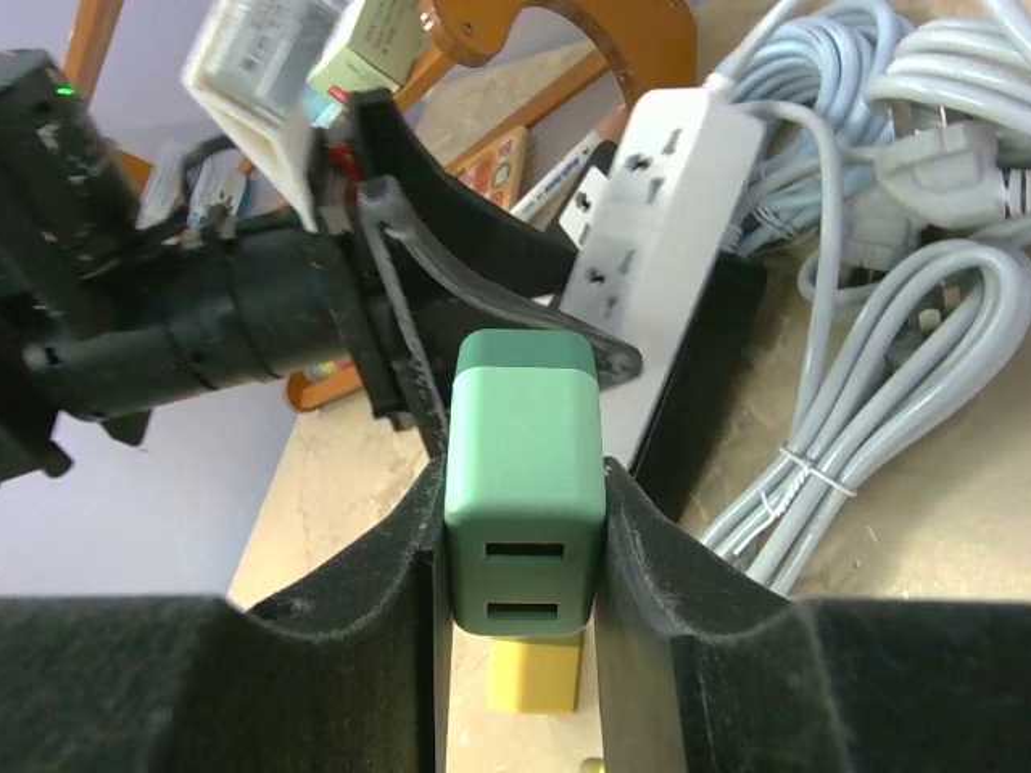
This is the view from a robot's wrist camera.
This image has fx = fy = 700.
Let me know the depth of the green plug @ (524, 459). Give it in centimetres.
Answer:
11.4
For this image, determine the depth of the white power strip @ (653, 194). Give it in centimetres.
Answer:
27.7
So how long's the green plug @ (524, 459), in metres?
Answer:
0.056
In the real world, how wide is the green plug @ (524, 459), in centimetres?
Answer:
2.5
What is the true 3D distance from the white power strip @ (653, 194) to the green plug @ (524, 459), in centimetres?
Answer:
19.3
